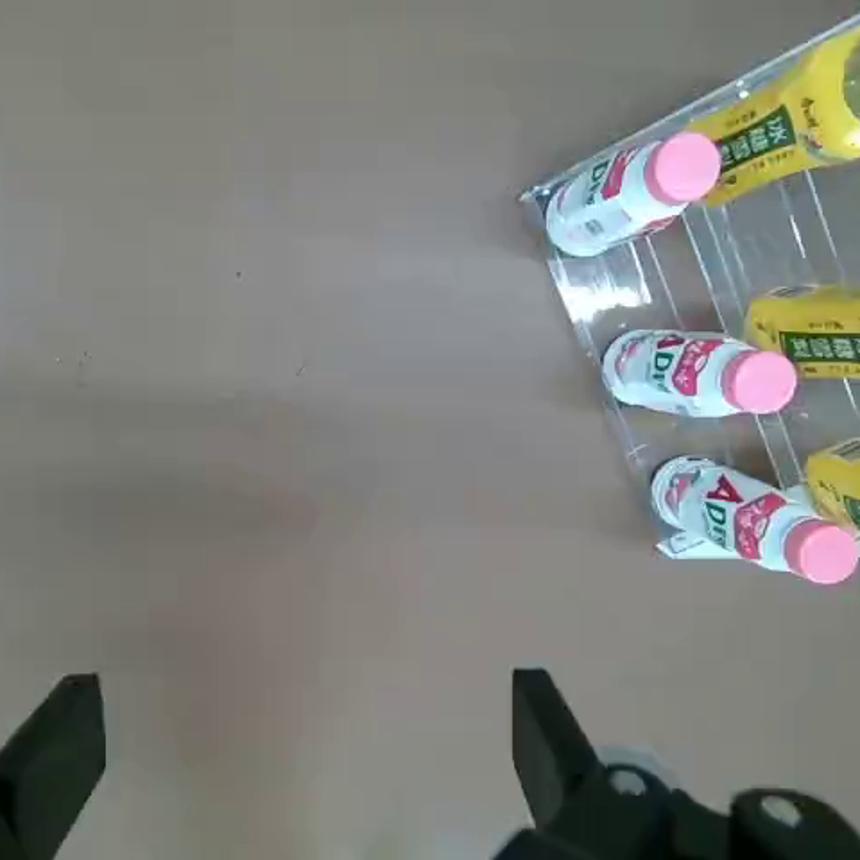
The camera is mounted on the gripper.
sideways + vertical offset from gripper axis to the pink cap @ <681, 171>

20.3 cm to the right; 17.9 cm up

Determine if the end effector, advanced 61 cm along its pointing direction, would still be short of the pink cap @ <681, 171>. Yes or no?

no

